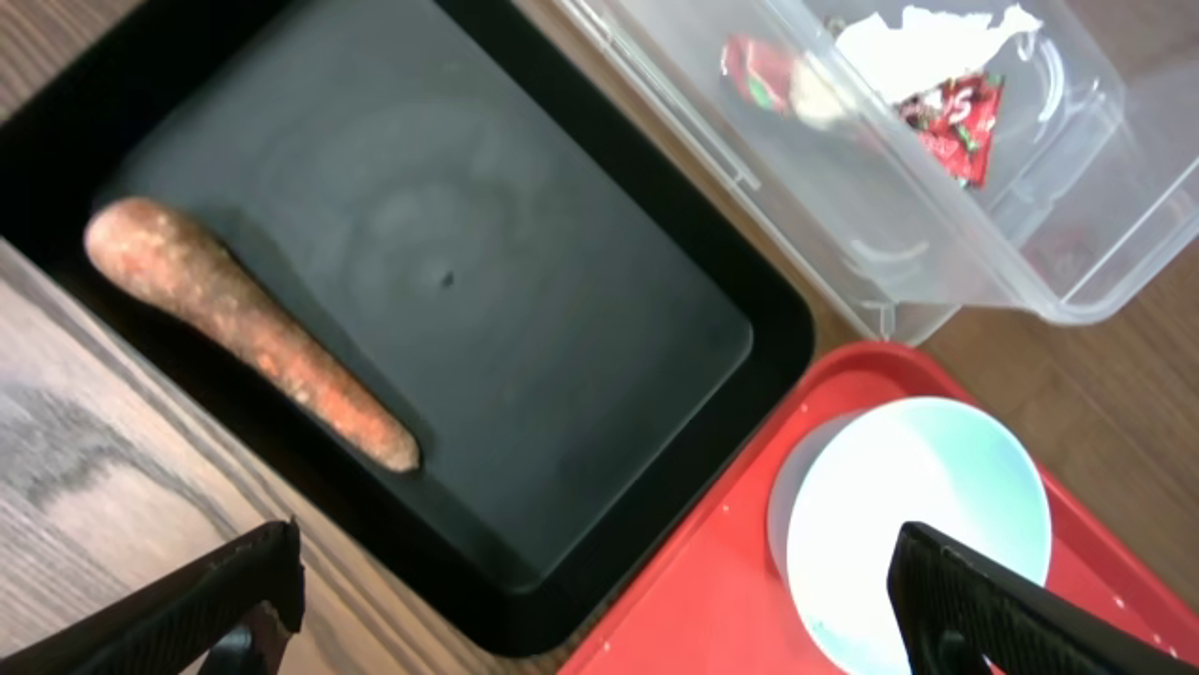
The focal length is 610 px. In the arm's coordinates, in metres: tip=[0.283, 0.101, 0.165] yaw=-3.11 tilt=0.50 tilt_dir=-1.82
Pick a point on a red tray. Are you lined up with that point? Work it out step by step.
Red tray: pixel (701, 619)
Spot straight below the gripper: (539, 423)
Offset right in the picture ≈ 0.075 m
Offset up in the picture ≈ -0.092 m
Picture right, in the arm's axes = (cos(yaw), sin(yaw)) = (cos(-3.11), sin(-3.11)) = (-1.000, -0.032)
Picture up, in the arm's axes = (-sin(yaw), cos(yaw)) = (0.032, -1.000)
Move = offset right × picture right + offset up × picture up = 0.075 × (-1.000, -0.032) + (-0.092) × (0.032, -1.000) = (-0.078, 0.090) m
Goal = tip + move = (0.283, 0.101) + (-0.078, 0.090) = (0.205, 0.191) m
Distance to move = √((-0.078)² + 0.090²) = 0.119 m
Lined up (within 0.02 m)? 0.119 ≥ 0.02, so no
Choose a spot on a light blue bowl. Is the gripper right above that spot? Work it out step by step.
Light blue bowl: pixel (922, 462)
Spot straight below the gripper: (539, 423)
Offset right in the picture ≈ 0.181 m
Offset up in the picture ≈ -0.021 m
Picture right, in the arm's axes = (cos(yaw), sin(yaw)) = (cos(-3.11), sin(-3.11)) = (-1.000, -0.032)
Picture up, in the arm's axes = (-sin(yaw), cos(yaw)) = (0.032, -1.000)
Move = offset right × picture right + offset up × picture up = 0.181 × (-1.000, -0.032) + (-0.021) × (0.032, -1.000) = (-0.182, 0.015) m
Goal = tip + move = (0.283, 0.101) + (-0.182, 0.015) = (0.101, 0.116) m
Distance to move = √((-0.182)² + 0.015²) = 0.183 m
Lined up (within 0.02 m)? 0.183 ≥ 0.02, so no
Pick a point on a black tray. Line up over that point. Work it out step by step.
Black tray: pixel (544, 299)
Spot straight below the gripper: (539, 423)
Offset right in the picture ≈ 0.002 m
Offset up in the picture ≈ 0.054 m
Picture right, in the arm's axes = (cos(yaw), sin(yaw)) = (cos(-3.11), sin(-3.11)) = (-1.000, -0.032)
Picture up, in the arm's axes = (-sin(yaw), cos(yaw)) = (0.032, -1.000)
Move = offset right × picture right + offset up × picture up = 0.002 × (-1.000, -0.032) + 0.054 × (0.032, -1.000) = (0.000, -0.054) m
Goal = tip + move = (0.283, 0.101) + (0.000, -0.054) = (0.283, 0.047) m
Distance to move = √(0.000² + (-0.054)²) = 0.054 m
Lined up already (within 0.02 m)? 0.054 ≥ 0.02, so no
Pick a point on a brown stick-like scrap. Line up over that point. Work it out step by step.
Brown stick-like scrap: pixel (156, 254)
Spot straight below the gripper: (539, 423)
Offset right in the picture ≈ -0.139 m
Offset up in the picture ≈ 0.065 m
Picture right, in the arm's axes = (cos(yaw), sin(yaw)) = (cos(-3.11), sin(-3.11)) = (-1.000, -0.032)
Picture up, in the arm's axes = (-sin(yaw), cos(yaw)) = (0.032, -1.000)
Move = offset right × picture right + offset up × picture up = -0.139 × (-1.000, -0.032) + 0.065 × (0.032, -1.000) = (0.141, -0.061) m
Goal = tip + move = (0.283, 0.101) + (0.141, -0.061) = (0.424, 0.040) m
Distance to move = √(0.141² + (-0.061)²) = 0.154 m
Lined up already (within 0.02 m)? 0.154 ≥ 0.02, so no
